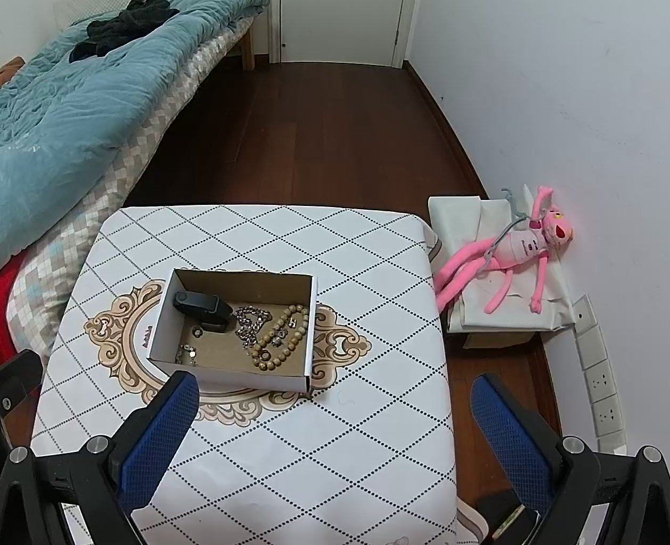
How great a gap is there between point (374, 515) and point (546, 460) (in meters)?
0.318

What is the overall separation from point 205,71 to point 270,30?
112.0 centimetres

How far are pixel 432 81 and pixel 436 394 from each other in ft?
5.833

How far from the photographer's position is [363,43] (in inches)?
72.49

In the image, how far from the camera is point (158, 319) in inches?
12.90

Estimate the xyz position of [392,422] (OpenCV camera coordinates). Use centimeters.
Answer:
(6.7, 17.5, 35.1)

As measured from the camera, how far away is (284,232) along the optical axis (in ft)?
1.629

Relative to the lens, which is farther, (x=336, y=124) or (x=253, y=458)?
(x=336, y=124)

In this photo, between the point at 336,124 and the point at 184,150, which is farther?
the point at 336,124

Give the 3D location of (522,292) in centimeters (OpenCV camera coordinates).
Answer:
(49.5, 5.0, 76.6)

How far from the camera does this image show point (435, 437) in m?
0.340

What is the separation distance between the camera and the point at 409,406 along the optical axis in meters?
0.362

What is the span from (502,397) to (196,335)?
0.382 metres

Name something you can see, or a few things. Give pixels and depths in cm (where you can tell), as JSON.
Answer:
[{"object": "pink plush toy", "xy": [517, 248], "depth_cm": 75.7}, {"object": "silver chain", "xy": [250, 320]}, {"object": "table", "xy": [283, 477], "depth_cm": 30.7}, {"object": "wooden bead bracelet", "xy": [283, 339]}, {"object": "open white cardboard box", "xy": [160, 322], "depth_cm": 33.3}, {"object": "black band", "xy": [201, 304]}]

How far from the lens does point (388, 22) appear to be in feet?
5.545

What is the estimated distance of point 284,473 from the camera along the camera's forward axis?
0.310 metres

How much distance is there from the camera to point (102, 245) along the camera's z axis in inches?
18.12

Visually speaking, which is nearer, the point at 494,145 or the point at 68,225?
the point at 68,225
